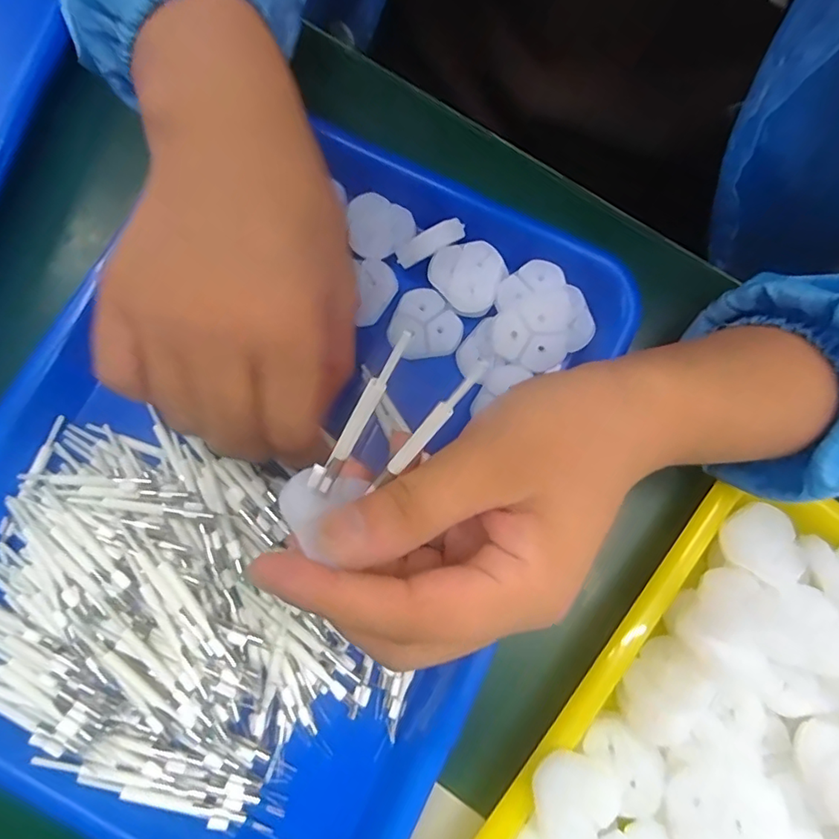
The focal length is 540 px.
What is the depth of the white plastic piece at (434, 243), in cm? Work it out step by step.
Opposite edges: (397, 261), (463, 224)
Actual size ≈ 3.9 cm
Size in the image = √((463 − 397)² + (261 − 224)²) = 76 px
Depth = focal length × actual size / size in the image = 540 × 3.9 / 76 = 27.7 cm
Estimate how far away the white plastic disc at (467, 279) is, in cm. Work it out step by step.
Opposite edges: (427, 274), (507, 274)
Actual size ≈ 4.1 cm
Size in the image = 507 − 427 = 80 px
Depth = focal length × actual size / size in the image = 540 × 4.1 / 80 = 27.7 cm
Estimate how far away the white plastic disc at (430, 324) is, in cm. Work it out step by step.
Opposite edges: (387, 328), (463, 328)
Actual size ≈ 3.9 cm
Size in the image = 463 − 387 = 76 px
Depth = focal length × actual size / size in the image = 540 × 3.9 / 76 = 27.7 cm
